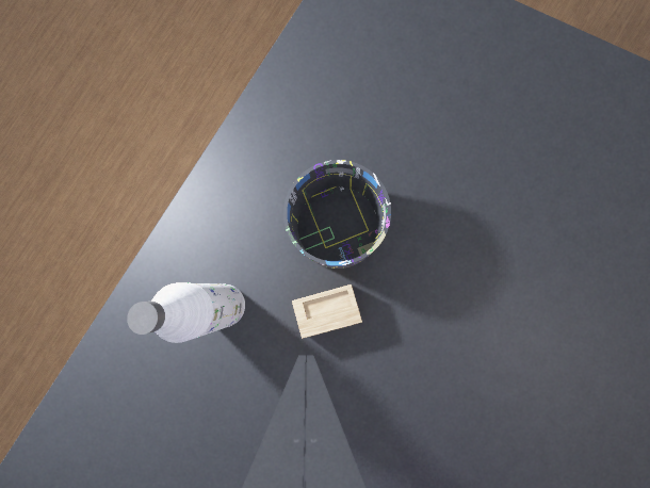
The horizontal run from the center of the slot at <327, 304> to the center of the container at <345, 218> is 120 millimetres.
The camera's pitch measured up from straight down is 8 deg.
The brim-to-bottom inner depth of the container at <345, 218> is 92 millimetres.
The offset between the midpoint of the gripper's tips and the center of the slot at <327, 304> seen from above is 8 millimetres.
